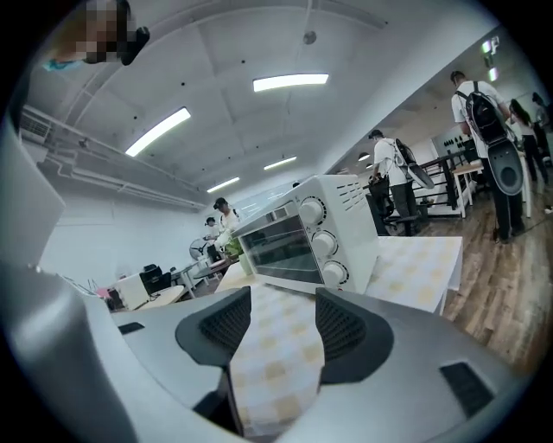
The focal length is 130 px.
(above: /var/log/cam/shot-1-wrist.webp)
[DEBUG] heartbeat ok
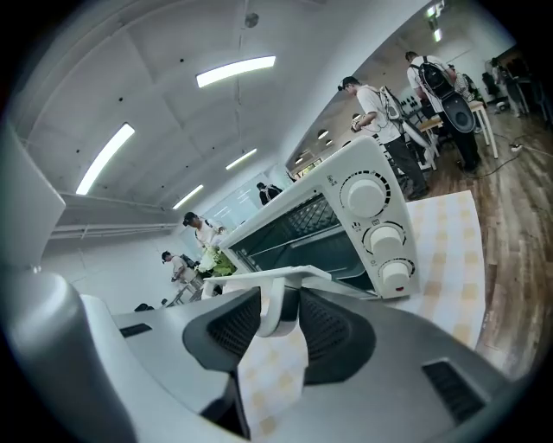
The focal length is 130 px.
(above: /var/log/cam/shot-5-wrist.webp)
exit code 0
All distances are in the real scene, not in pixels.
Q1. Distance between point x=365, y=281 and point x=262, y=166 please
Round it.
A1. around 610 cm

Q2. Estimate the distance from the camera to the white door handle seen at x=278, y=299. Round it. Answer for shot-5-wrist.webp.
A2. around 9 cm

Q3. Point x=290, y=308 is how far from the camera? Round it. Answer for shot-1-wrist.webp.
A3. around 32 cm

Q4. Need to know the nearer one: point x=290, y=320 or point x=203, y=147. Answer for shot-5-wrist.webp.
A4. point x=290, y=320

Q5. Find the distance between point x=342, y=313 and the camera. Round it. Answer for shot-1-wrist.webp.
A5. around 6 cm

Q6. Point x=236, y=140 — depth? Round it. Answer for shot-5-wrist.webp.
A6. around 455 cm

